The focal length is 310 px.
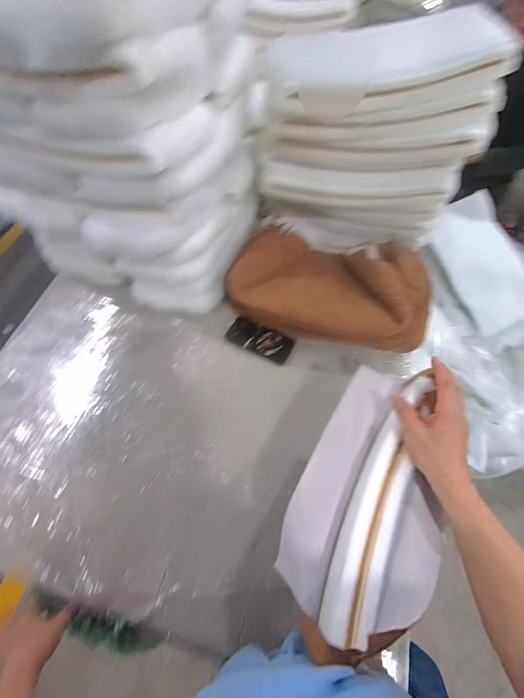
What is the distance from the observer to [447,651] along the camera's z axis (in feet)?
3.10

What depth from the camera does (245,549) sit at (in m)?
0.56

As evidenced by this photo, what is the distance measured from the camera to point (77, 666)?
99.7cm

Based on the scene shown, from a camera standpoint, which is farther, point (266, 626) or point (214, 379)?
point (214, 379)

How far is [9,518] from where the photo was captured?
59.0cm

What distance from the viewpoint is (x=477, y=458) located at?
955mm

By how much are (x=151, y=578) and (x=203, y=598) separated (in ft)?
0.32

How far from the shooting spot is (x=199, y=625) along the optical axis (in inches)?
20.12

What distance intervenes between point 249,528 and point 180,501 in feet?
0.46

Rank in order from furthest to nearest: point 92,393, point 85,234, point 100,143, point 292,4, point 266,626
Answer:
1. point 292,4
2. point 92,393
3. point 85,234
4. point 266,626
5. point 100,143

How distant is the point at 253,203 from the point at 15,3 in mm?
561

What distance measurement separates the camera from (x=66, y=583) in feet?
1.77

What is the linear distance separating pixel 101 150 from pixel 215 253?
31.0 cm

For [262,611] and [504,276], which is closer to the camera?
[262,611]

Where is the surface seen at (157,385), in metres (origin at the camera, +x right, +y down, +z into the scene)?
(-0.249, 0.087, 0.729)

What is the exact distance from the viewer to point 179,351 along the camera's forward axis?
29.97 inches

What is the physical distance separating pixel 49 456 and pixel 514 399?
1.39 meters

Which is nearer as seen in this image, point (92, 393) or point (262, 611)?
point (262, 611)

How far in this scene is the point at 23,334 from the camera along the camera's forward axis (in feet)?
2.65

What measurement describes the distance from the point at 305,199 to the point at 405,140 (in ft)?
0.83

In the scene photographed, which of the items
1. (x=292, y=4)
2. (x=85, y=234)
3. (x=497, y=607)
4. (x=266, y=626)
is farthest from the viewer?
(x=292, y=4)

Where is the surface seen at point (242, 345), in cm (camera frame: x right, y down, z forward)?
(-4.9, -1.0, 76.4)

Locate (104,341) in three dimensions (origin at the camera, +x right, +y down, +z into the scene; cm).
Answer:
(-40.8, -2.0, 79.3)
